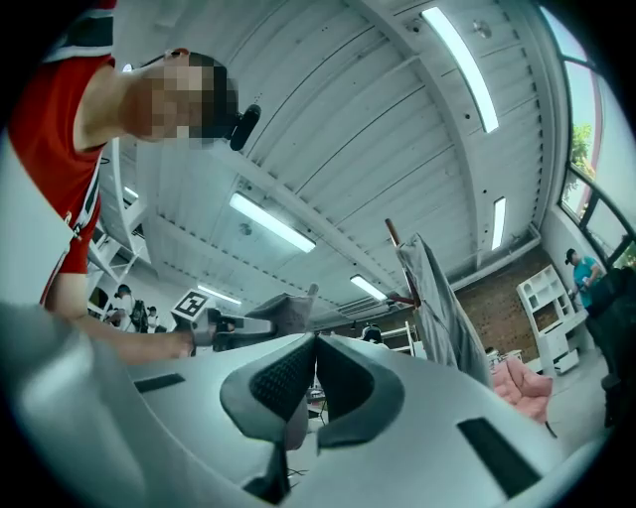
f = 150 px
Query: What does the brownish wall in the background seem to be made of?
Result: It seems to be made of brick.
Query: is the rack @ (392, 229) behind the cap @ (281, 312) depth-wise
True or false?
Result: True
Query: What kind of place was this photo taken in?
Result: An indoor workshop or studio
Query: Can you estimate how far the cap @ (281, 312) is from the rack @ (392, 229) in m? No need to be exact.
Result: It comes to 0.6 metres.
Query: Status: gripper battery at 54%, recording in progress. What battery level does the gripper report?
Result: The gripper reports a battery level of 54%.
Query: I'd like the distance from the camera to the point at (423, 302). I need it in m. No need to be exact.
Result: Maybe 0.3 metres.
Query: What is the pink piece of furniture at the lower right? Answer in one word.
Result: Armchair
